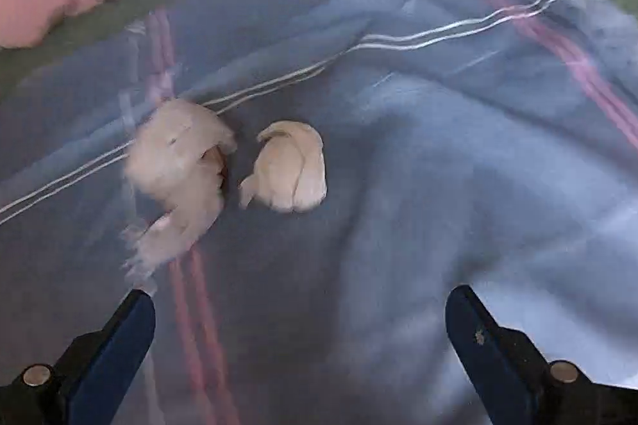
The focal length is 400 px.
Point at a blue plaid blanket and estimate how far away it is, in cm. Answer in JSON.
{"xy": [437, 166], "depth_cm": 23.1}
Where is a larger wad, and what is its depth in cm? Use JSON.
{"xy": [181, 166], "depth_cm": 22.0}
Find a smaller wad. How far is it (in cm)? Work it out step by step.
Pixel: (290, 169)
Endpoints: (282, 120), (282, 212)
Size in pixels = 212 - 120 = 92 px
Physical size ≈ 5.6 cm
Distance from the camera = focal length × physical size / size in pixels = 400 × 5.6 / 92 = 24.3 cm
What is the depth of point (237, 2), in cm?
42.1
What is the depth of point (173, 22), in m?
0.44
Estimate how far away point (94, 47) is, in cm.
46.6
